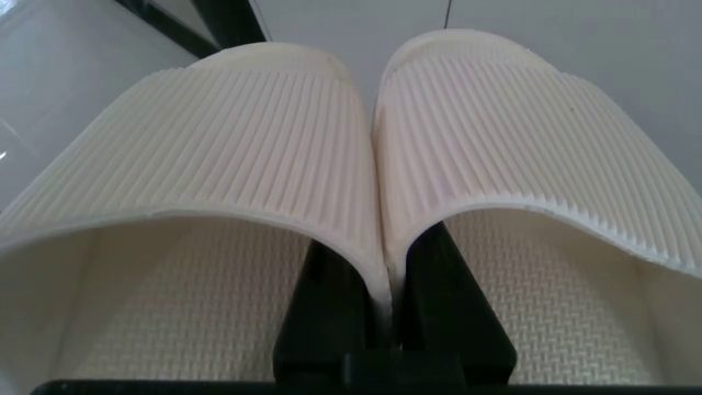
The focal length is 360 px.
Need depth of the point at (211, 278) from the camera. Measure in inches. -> 5.2
